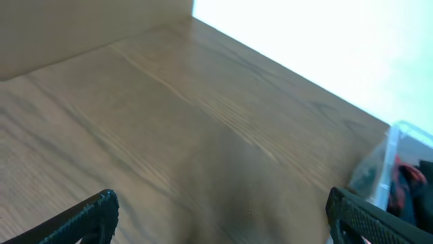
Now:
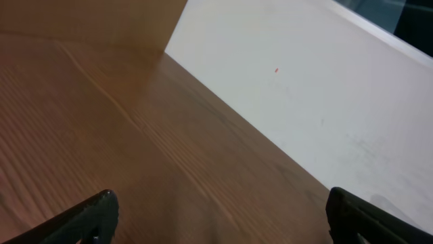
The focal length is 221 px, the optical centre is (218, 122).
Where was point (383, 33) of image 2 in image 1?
out of view
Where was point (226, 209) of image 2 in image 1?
[268, 150]
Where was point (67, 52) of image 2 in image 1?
[121, 52]
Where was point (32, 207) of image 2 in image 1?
[146, 171]
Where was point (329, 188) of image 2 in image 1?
[371, 112]
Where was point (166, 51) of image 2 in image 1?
[193, 15]
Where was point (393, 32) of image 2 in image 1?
out of view
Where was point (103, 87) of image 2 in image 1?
[155, 74]
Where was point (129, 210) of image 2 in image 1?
[199, 163]
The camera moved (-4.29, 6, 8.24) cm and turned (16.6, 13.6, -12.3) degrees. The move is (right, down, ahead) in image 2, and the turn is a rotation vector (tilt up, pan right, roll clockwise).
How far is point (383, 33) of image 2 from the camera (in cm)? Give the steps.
Same point in image 1: out of view, so can't triangulate
Depth ≈ 49.6 cm
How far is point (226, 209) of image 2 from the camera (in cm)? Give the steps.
Same point in image 1: (268, 150)
Lens distortion: small
Corrected for the turn = (268, 150) rotated by (-16.6, -13.6, 12.3) degrees = (202, 223)
Shift in x = 202 - 226 = -24 px
Pixels from centre = 202 - 218 = -16 px
Depth = (focal length · move right - pixels from centre · move ahead) / shift = (221 · (-4.29) - (-16) · 8.24) / (-24) = (-948.09 - (-131.84)) / (-24) = -816.25 / (-24) = 34.0 cm
